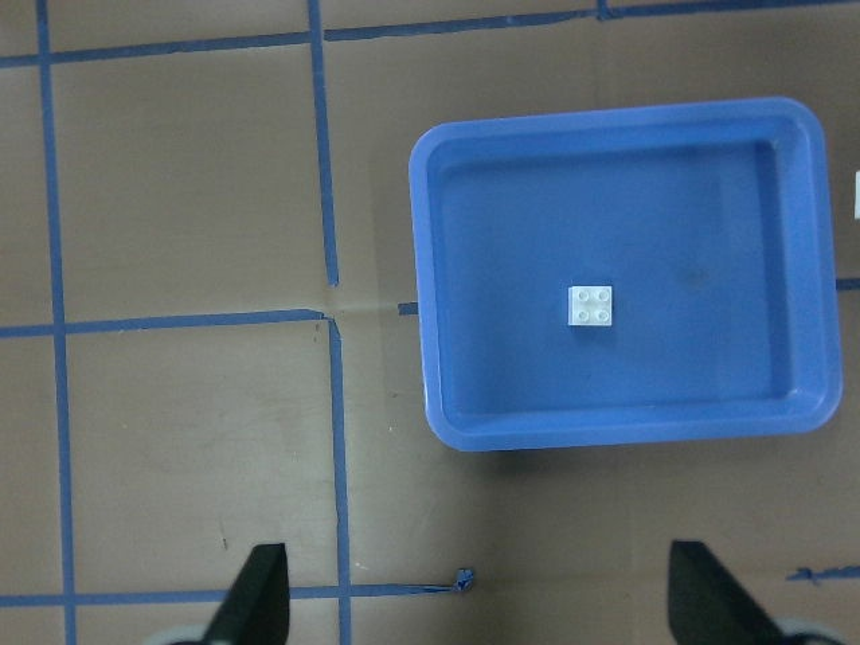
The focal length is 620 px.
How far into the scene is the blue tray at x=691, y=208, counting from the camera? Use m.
0.529 m

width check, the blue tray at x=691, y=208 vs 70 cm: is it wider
Nope

